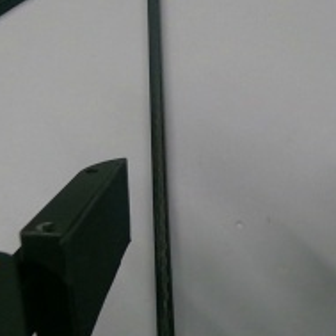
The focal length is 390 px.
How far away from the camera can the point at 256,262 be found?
0.123 m

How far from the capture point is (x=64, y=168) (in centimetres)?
14.8

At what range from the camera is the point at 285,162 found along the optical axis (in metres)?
0.137

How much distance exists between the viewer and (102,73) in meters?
0.167

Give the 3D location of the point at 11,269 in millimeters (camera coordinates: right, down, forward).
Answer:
(-25, 16, 66)

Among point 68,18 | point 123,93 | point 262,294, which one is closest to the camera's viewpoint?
point 262,294

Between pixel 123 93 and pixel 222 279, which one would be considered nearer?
pixel 222 279

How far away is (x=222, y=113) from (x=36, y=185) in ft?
0.243

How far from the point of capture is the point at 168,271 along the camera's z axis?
4.95 inches

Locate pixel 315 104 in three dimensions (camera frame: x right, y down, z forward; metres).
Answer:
(0.059, -0.026, 0.147)

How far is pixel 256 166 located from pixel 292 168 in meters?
0.013

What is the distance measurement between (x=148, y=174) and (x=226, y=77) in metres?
0.053

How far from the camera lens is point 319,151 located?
0.138 m

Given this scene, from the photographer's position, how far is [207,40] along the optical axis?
0.169 metres

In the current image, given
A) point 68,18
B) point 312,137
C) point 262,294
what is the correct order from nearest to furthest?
point 262,294
point 312,137
point 68,18

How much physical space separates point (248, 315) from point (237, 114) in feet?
0.242

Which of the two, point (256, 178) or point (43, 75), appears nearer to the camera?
point (256, 178)

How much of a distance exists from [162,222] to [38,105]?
73 mm

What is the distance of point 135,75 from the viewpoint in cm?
16.5

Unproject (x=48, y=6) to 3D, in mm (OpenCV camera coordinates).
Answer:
(-57, -78, 191)

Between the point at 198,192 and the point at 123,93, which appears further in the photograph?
the point at 123,93

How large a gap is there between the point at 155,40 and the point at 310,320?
0.420ft

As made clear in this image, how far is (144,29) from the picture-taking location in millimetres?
177
